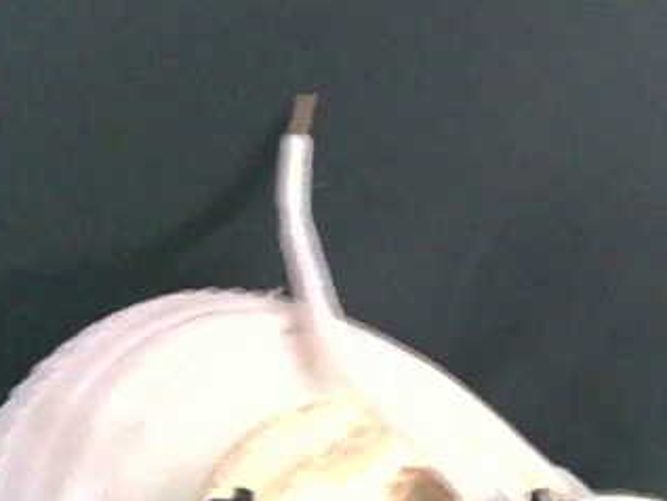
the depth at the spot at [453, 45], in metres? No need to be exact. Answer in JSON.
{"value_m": 0.25}
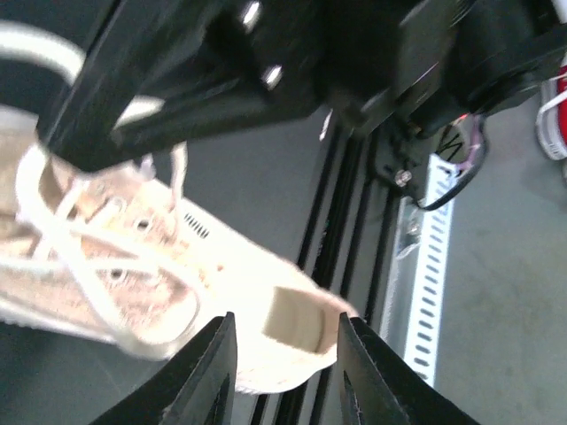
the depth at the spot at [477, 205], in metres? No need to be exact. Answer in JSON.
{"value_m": 0.40}
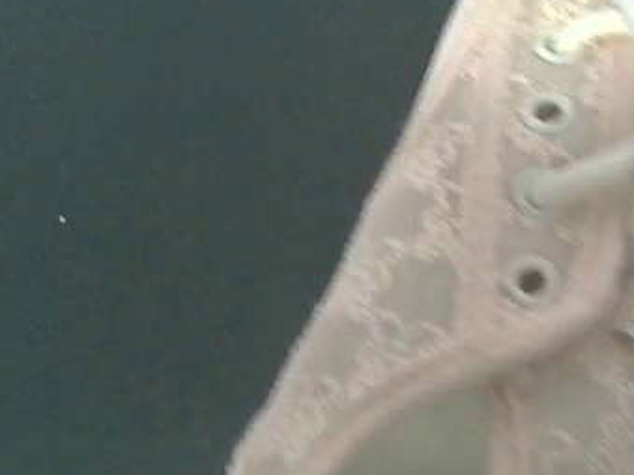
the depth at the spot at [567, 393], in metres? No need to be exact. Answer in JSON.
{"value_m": 0.11}
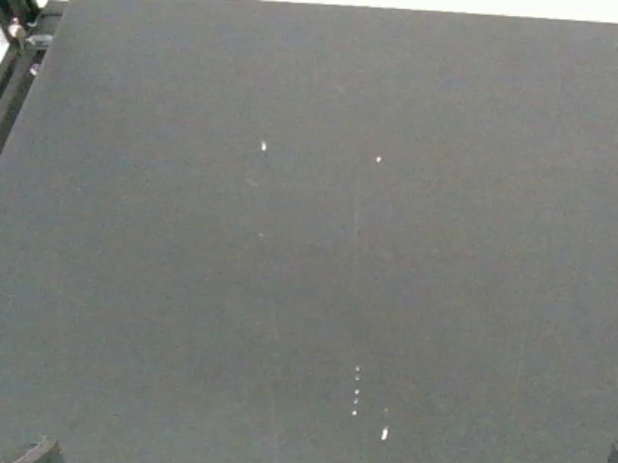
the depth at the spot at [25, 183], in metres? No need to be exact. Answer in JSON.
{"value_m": 0.42}
